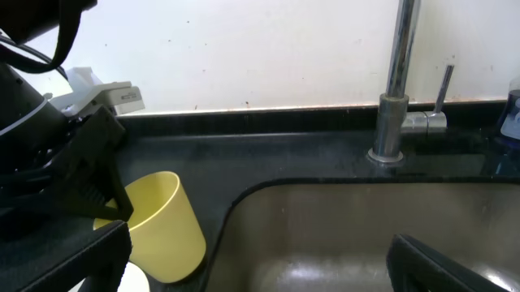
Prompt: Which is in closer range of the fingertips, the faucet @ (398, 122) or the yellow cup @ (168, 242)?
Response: yellow cup

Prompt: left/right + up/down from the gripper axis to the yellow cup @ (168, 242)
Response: 7.6 cm to the left, 9.4 cm down

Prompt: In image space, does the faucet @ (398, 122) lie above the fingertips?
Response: yes

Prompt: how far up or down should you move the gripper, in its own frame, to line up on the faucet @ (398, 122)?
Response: 6.6 cm down

